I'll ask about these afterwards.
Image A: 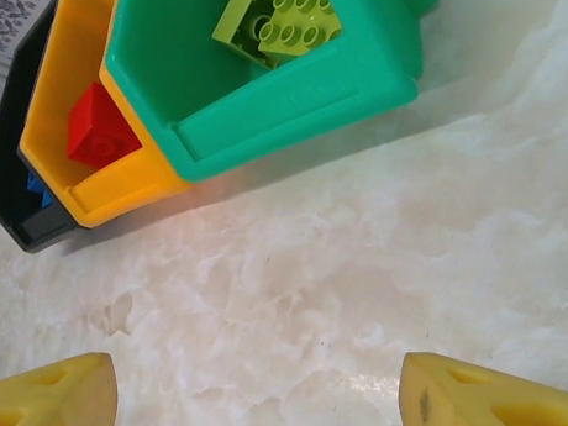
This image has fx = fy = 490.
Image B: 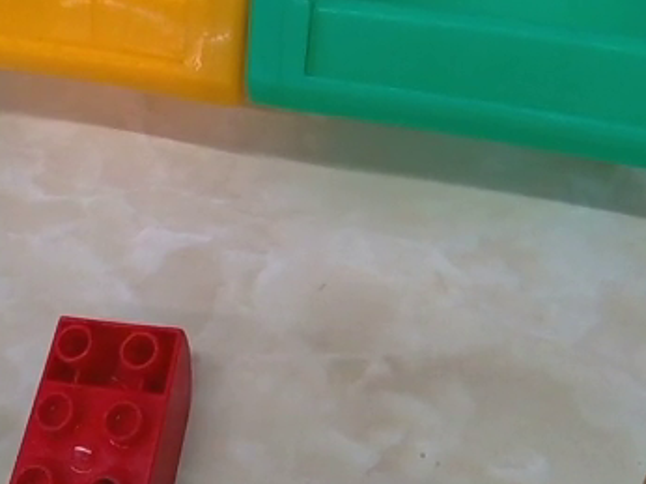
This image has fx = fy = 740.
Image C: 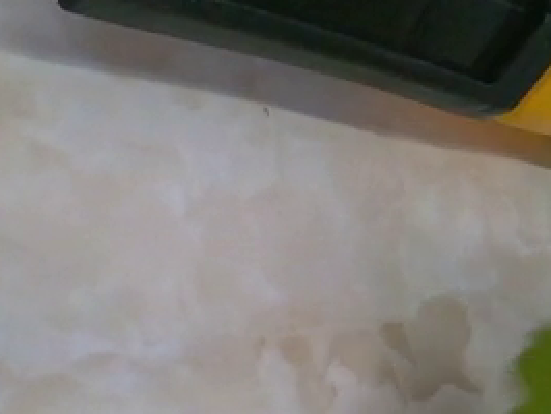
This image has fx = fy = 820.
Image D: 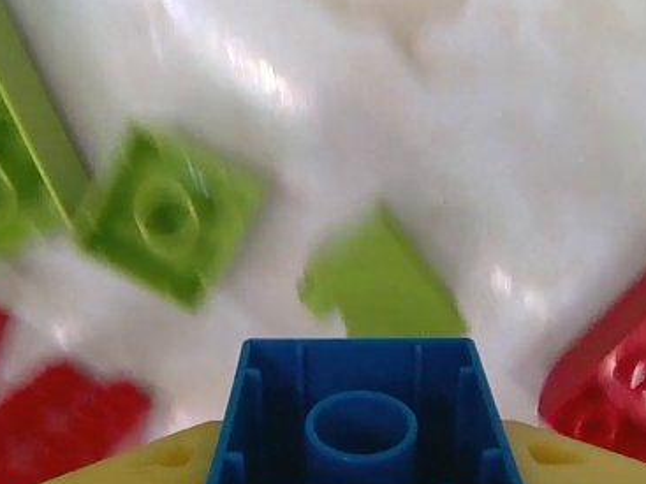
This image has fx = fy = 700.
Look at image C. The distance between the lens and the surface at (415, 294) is 22.2 centimetres.
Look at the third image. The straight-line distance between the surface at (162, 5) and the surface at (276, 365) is 8.5 centimetres.
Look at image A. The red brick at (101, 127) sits 27.3 centimetres from the camera.
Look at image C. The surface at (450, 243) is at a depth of 23.7 centimetres.
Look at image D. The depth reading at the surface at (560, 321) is 17.1 centimetres.
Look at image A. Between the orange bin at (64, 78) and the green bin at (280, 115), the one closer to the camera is the green bin.
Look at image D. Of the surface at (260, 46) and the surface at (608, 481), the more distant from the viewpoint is the surface at (260, 46).
